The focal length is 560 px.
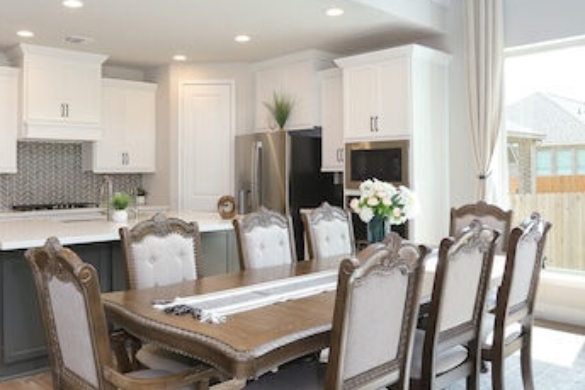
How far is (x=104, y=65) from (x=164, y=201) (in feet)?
5.89

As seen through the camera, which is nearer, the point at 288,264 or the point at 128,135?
the point at 288,264

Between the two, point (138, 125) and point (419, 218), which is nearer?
point (419, 218)

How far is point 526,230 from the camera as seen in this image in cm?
270

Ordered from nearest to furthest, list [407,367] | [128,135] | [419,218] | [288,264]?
1. [407,367]
2. [288,264]
3. [419,218]
4. [128,135]

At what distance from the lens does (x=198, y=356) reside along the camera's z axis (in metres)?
1.87

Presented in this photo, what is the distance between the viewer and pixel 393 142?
16.7ft

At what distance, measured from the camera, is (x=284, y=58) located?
6.11 m

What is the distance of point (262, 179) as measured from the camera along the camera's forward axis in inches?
237

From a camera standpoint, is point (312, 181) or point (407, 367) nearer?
point (407, 367)

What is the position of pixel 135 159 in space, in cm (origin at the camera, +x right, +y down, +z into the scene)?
(-189, -43, 666)

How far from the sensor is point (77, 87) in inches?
231

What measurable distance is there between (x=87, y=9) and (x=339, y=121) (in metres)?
2.62

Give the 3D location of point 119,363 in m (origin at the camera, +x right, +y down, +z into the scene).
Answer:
(-0.78, 0.76, 2.53)

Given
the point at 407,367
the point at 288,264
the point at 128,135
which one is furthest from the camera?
the point at 128,135

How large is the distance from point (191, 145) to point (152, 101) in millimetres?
817

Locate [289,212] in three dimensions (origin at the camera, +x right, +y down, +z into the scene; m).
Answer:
(-0.03, 0.17, 5.75)

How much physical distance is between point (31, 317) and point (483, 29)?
4.31m

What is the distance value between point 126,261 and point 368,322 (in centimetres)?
133

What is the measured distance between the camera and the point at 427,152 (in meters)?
5.24

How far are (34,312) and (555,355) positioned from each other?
3.45 metres

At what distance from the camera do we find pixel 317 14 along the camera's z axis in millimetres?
4562

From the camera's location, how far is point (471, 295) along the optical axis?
2545mm
